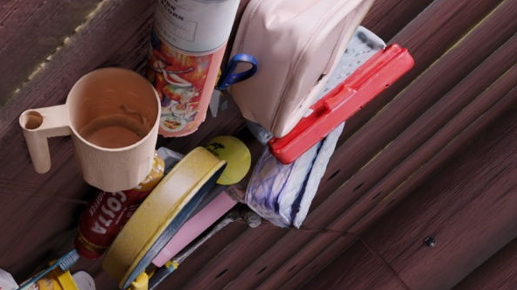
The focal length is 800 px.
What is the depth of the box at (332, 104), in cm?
100.5
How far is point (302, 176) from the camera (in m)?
1.076
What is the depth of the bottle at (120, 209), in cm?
93.7
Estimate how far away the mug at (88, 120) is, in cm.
74.7
